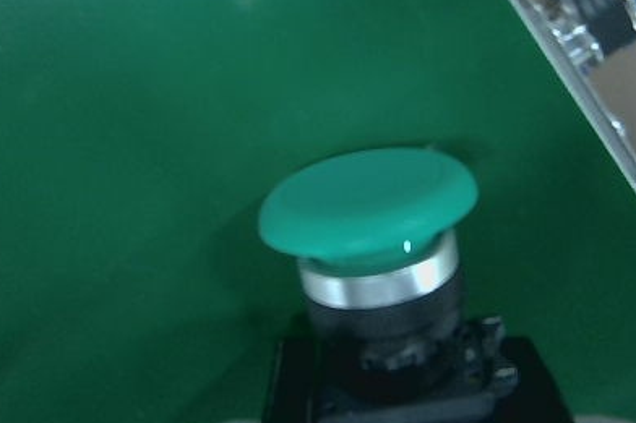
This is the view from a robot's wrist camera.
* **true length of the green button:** 41 mm.
